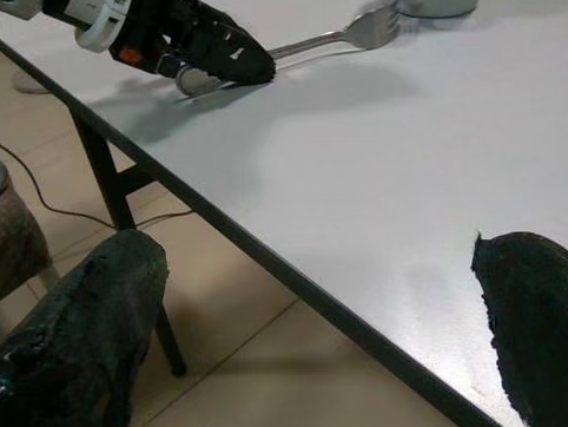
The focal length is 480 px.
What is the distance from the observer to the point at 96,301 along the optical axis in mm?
72

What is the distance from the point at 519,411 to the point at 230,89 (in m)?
0.289

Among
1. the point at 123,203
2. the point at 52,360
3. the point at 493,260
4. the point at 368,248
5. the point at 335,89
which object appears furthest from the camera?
the point at 123,203

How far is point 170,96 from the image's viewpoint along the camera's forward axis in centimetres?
33.2

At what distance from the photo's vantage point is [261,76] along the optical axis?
0.329m

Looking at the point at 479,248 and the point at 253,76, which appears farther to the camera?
the point at 253,76

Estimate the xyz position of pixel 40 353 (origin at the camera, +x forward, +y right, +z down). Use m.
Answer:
(0.060, -0.031, 0.018)

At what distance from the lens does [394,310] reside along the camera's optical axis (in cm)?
18.9

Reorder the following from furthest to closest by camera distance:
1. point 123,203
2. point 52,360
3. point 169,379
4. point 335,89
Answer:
1. point 169,379
2. point 123,203
3. point 335,89
4. point 52,360

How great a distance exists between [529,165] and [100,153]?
1.625 feet

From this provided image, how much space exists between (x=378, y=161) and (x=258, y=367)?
2.287ft

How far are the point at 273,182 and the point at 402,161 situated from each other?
70 mm

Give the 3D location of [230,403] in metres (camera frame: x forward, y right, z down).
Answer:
(0.847, -0.096, 0.339)

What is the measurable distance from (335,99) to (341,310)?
0.162 metres

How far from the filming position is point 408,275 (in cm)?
20.2

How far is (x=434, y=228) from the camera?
0.220m

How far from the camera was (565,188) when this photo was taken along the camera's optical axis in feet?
0.752

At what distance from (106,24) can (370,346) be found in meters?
0.211

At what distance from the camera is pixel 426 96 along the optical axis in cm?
30.7

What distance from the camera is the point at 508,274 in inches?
3.38

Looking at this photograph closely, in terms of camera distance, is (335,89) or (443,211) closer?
(443,211)

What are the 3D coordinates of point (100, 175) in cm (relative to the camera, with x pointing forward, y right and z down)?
(60.1, -23.1, -4.8)

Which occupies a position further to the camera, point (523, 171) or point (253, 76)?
point (253, 76)
